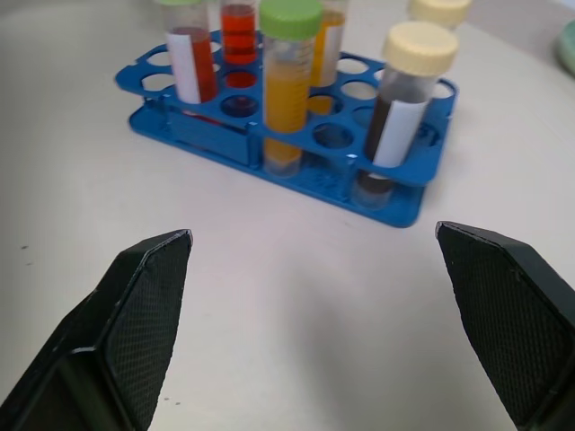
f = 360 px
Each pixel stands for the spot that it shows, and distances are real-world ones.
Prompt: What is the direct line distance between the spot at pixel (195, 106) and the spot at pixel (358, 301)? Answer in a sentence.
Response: Taking depth into account, the spot at pixel (195, 106) and the spot at pixel (358, 301) are 17.0 cm apart.

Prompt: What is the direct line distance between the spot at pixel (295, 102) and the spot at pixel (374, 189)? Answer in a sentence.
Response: Taking depth into account, the spot at pixel (295, 102) and the spot at pixel (374, 189) are 7.4 cm apart.

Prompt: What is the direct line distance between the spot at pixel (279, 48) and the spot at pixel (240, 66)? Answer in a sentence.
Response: Taking depth into account, the spot at pixel (279, 48) and the spot at pixel (240, 66) are 10.2 cm apart.

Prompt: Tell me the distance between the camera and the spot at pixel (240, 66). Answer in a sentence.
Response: The spot at pixel (240, 66) lies at roughly 28.2 cm from the camera.

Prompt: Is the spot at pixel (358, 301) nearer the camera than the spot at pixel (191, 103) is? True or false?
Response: True

